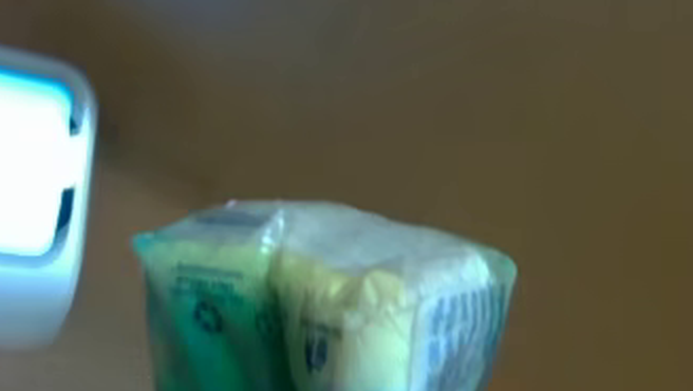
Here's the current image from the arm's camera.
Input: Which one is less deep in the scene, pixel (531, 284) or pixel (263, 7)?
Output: pixel (263, 7)
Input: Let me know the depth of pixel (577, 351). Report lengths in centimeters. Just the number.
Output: 53.1
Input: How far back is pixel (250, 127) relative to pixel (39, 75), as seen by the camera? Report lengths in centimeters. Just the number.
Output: 8.2
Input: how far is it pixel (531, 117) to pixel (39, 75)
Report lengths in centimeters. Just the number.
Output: 26.0
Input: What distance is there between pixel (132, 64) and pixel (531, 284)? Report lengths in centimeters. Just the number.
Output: 30.4
